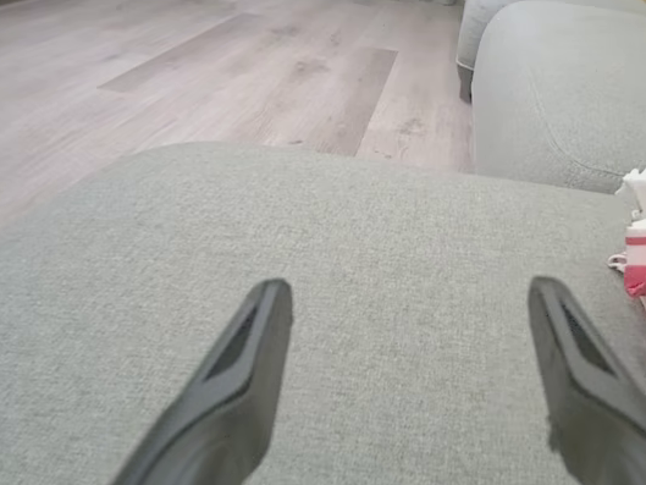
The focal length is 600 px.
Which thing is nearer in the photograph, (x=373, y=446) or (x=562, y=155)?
(x=373, y=446)

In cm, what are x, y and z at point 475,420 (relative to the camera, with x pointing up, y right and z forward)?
(-6.9, 5.9, 22.2)

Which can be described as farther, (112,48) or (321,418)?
(112,48)

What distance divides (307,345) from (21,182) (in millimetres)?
1118

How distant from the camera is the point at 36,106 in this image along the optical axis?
1.554 meters

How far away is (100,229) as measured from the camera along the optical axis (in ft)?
1.185

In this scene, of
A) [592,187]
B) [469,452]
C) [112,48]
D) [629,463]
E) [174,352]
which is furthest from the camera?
[112,48]

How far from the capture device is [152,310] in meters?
0.284

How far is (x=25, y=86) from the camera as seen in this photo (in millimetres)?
1670

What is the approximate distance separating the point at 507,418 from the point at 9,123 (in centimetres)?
148.9

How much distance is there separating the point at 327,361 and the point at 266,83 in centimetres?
167.8

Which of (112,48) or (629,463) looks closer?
(629,463)

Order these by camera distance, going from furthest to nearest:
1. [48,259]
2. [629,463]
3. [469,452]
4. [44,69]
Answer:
[44,69] → [48,259] → [469,452] → [629,463]

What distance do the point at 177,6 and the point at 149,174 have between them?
2487 millimetres

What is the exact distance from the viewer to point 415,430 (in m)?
0.219

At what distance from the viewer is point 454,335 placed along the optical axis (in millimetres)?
265

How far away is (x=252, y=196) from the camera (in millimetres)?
394

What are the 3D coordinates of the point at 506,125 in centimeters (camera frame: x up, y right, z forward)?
(17.3, 27.0, 85.2)

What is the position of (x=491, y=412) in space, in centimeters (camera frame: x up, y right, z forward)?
(-6.7, 6.6, 22.5)

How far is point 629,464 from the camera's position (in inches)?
2.49

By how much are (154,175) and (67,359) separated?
0.644 ft

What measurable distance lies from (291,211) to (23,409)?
7.16 inches

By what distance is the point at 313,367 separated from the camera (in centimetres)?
24.8
